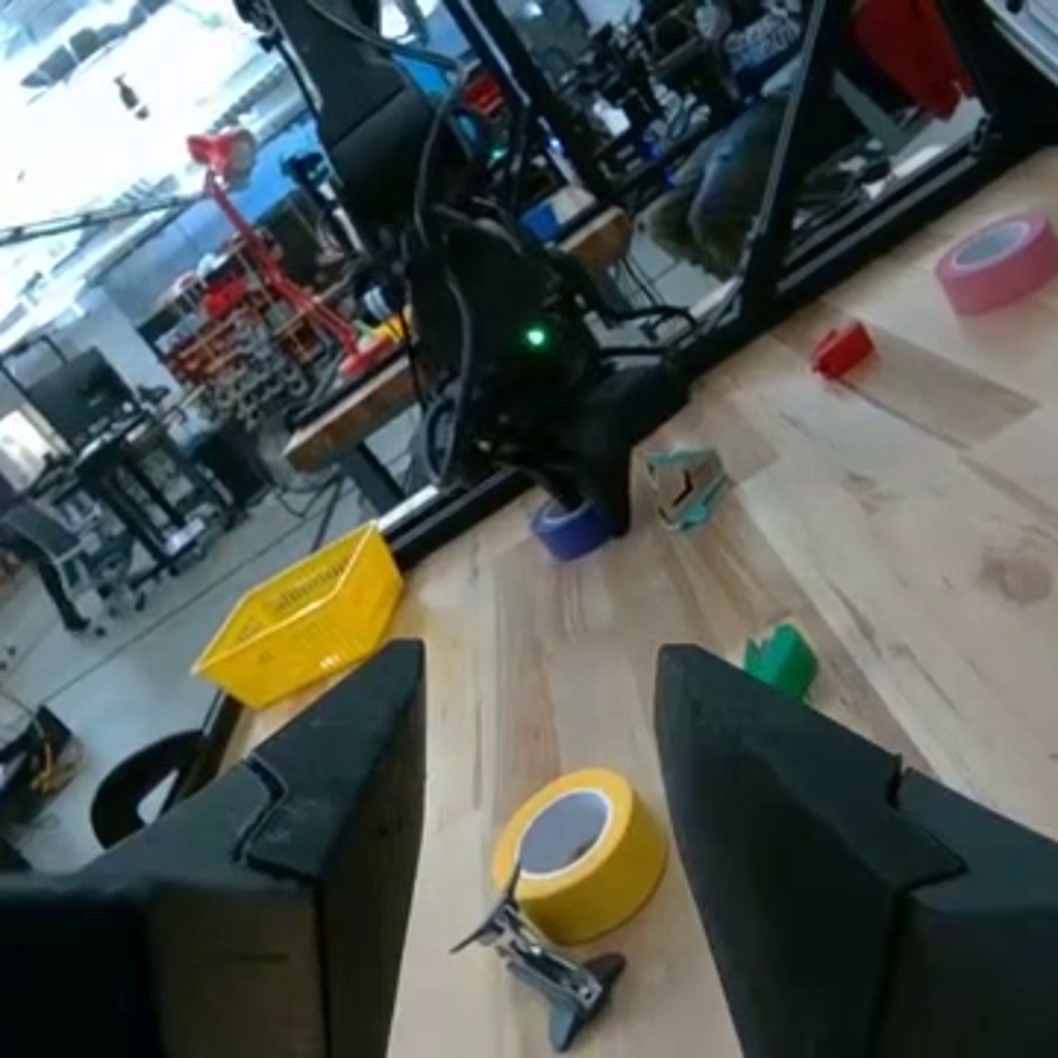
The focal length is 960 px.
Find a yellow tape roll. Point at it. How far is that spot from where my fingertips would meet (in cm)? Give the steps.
Where the fingertips would meet: pixel (557, 705), depth ≈ 11.0 cm
Yellow tape roll: pixel (583, 836), depth ≈ 35.0 cm
Ahead = object depth − fingertip depth = 35.0 − 11.0 = 24.0 cm
Right of the fingertips ≈ 3.2 cm
Down from the fingertips ≈ 9.0 cm
Distance = √(ahead² + right² + down²) = √(24.0² + 3.2² + 9.0²) = 25.8 cm
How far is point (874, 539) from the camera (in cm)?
42.3
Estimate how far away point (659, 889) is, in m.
0.339
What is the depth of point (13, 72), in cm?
399.1
